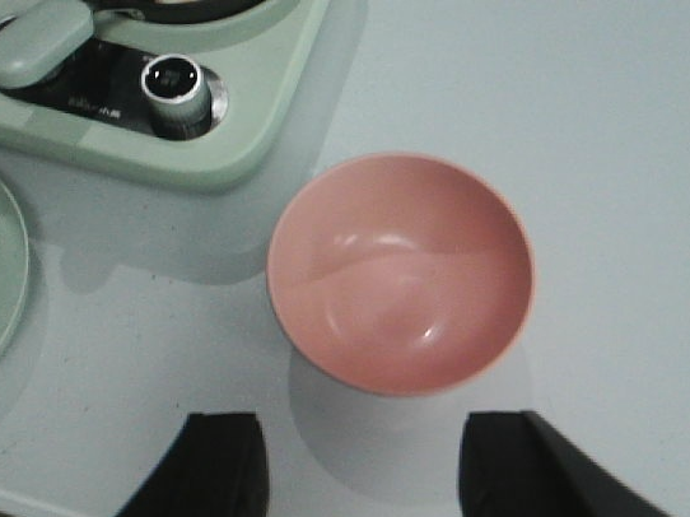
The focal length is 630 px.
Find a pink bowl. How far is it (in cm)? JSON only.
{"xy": [401, 266], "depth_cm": 36.3}
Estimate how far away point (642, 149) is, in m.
0.409
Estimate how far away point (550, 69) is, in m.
0.429
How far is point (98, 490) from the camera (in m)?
0.331
